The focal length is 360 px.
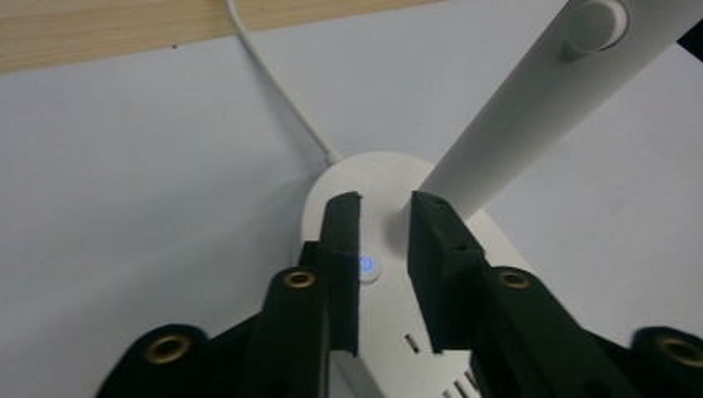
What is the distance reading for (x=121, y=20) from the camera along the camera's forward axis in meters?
0.251

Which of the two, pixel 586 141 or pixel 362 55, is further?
pixel 586 141

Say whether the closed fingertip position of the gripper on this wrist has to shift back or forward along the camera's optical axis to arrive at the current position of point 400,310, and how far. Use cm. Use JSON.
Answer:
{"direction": "forward", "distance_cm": 3.3}

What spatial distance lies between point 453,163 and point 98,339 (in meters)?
0.150

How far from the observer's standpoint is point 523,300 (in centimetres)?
6.4

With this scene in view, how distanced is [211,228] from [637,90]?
43.1 centimetres

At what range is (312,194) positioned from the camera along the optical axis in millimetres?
163

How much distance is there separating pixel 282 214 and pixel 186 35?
0.166 meters

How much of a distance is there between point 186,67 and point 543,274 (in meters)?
0.252

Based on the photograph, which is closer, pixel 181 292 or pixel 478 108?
pixel 181 292

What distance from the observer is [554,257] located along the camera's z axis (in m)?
0.226

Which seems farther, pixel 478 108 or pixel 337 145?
pixel 478 108

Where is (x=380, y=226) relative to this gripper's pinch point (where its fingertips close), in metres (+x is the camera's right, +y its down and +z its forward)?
(0.003, 0.005, 0.050)

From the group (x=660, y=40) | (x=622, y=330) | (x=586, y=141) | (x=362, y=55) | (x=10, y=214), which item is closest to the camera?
(x=660, y=40)

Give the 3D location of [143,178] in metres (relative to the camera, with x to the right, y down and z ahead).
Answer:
(-0.103, -0.010, 0.178)

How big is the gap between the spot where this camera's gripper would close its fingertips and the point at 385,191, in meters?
0.062

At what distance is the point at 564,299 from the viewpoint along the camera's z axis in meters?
0.212

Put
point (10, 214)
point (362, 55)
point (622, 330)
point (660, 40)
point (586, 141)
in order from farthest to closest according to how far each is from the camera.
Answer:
point (586, 141) > point (362, 55) > point (622, 330) > point (10, 214) > point (660, 40)

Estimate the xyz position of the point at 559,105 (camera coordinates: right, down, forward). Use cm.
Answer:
(4.9, -2.2, 8.4)

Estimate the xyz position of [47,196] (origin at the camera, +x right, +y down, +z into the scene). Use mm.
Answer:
(-138, -1, 162)

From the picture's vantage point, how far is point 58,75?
19.4 centimetres

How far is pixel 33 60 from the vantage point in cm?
21.1

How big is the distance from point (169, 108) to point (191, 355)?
18.1 cm

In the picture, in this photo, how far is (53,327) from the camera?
0.455 feet

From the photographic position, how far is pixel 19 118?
0.176 metres

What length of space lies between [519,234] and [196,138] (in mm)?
202

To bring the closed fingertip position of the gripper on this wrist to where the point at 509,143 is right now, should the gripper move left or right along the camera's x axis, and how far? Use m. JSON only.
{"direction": "right", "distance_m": 0.033}
